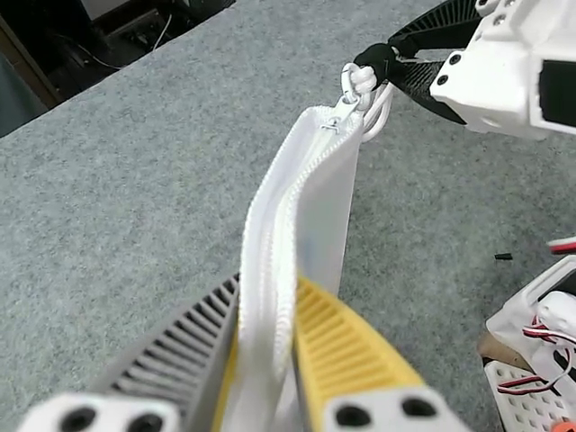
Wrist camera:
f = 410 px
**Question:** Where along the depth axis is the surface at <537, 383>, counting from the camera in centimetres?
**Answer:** roughly 30.1 centimetres

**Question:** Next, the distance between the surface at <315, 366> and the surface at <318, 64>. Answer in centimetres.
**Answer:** roughly 49.9 centimetres

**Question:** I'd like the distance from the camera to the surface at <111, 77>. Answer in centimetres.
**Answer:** roughly 54.8 centimetres

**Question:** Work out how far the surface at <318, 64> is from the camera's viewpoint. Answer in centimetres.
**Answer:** roughly 53.0 centimetres

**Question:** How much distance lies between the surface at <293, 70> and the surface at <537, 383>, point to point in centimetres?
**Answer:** roughly 41.9 centimetres

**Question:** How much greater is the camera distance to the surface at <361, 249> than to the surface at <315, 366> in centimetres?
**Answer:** roughly 30.1 centimetres

